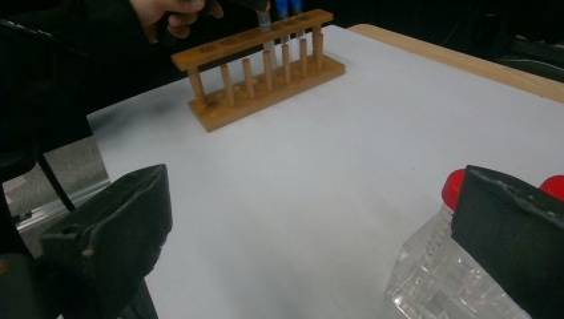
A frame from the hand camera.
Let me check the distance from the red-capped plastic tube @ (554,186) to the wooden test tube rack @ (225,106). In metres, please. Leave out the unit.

0.346

